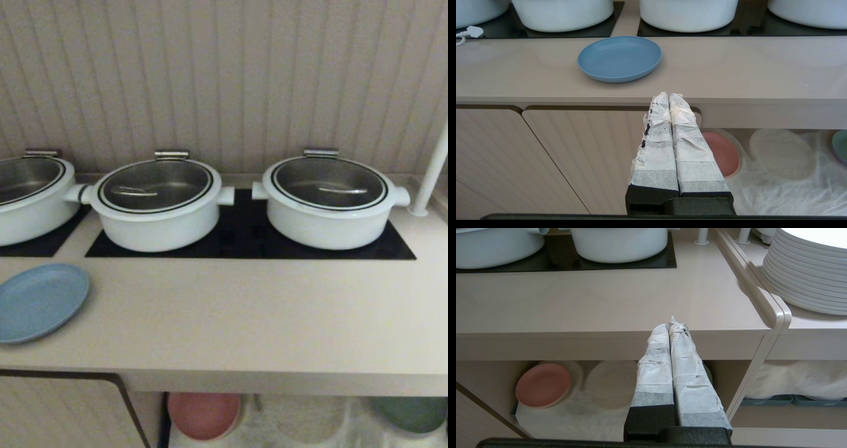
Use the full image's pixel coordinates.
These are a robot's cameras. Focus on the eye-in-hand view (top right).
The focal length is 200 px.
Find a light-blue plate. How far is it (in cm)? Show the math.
Position in the image: (620, 59)
Edges: (577, 62), (662, 56)
Size in pixels = sqrt((662 - 577)^2 + (62 - 56)^2) = 85 px
Physical size: about 19.5 cm
Depth = focal length * physical size / size in pixels = 200 * 19.5 / 85 = 45.9 cm
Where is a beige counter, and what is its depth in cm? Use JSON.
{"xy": [731, 70], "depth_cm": 46.4}
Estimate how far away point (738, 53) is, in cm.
51.2
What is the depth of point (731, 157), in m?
0.77
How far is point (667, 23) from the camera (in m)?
0.59
